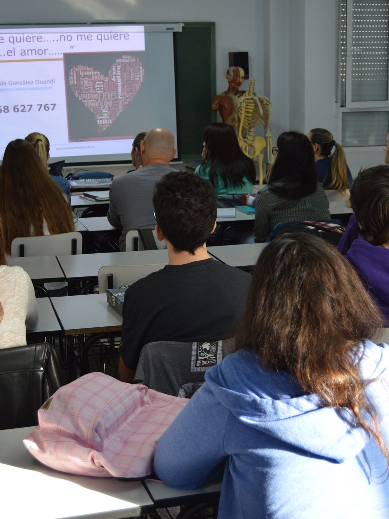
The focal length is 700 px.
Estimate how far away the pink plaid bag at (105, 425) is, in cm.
151.6
